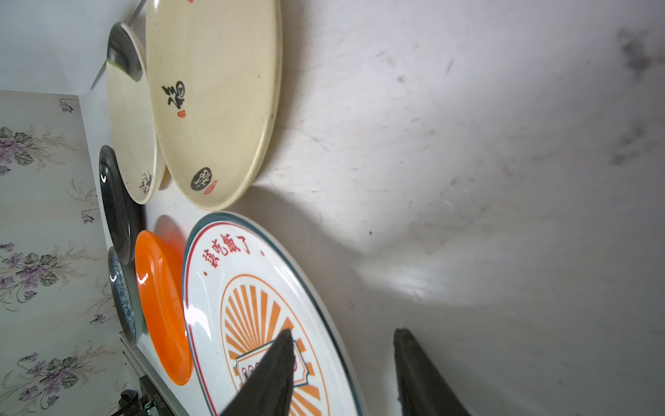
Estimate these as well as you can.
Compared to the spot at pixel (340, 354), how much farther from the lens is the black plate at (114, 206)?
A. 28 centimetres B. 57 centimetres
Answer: A
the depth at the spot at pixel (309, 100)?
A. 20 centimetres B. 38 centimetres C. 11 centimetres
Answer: C
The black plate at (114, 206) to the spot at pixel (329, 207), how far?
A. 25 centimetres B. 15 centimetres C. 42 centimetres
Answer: C
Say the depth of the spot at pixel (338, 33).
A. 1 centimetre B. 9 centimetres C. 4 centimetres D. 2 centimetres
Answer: B
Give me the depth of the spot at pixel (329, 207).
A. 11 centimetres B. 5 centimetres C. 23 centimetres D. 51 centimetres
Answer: A
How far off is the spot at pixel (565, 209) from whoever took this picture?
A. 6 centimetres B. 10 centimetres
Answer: A
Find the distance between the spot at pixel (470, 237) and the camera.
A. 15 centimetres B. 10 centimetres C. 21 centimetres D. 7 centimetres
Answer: D
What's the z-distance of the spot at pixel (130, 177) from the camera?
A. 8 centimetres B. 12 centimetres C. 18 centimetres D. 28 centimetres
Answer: D
